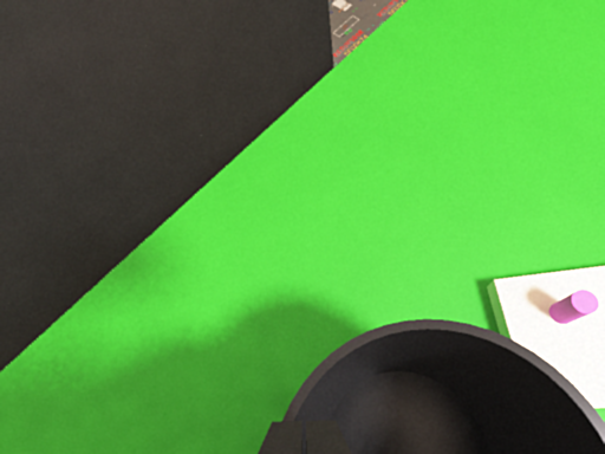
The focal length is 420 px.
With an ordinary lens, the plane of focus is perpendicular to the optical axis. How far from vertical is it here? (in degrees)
roughly 65°
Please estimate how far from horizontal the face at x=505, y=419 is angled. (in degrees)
roughly 88°
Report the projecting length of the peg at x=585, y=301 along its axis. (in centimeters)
roughly 3 cm
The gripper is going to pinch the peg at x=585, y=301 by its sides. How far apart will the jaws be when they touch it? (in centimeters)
roughly 1 cm
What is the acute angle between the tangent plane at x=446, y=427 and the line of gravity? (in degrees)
roughly 90°
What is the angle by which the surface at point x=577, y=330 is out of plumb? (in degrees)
roughly 90°
